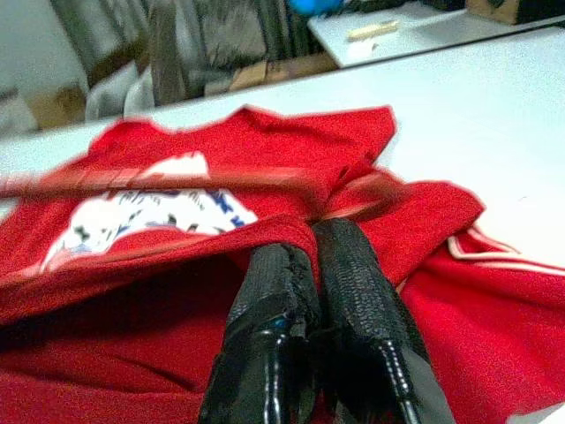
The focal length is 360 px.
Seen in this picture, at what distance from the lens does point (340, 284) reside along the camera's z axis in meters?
0.07

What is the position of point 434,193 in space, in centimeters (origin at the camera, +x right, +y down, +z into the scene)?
(11.2, -1.0, 26.4)

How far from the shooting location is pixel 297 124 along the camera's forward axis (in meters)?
0.44

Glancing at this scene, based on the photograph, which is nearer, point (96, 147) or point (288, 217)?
point (288, 217)

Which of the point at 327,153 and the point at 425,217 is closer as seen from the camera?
the point at 425,217

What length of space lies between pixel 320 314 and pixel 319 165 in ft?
0.96

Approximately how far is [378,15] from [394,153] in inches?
34.42

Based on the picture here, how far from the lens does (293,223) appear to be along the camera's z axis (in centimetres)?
8.7

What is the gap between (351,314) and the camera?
0.06 meters

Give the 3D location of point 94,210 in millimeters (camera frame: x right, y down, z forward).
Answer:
(-172, 3, 331)

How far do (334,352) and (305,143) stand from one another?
0.36 meters

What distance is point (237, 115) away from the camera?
512 mm

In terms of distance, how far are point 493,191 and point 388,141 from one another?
0.448 feet

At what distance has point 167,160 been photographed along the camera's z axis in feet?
1.35

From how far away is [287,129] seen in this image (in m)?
0.45

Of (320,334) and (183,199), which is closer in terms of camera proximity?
(320,334)

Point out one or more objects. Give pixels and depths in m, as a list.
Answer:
- shirt (291, 231): 0.085 m

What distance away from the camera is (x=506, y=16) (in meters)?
0.72
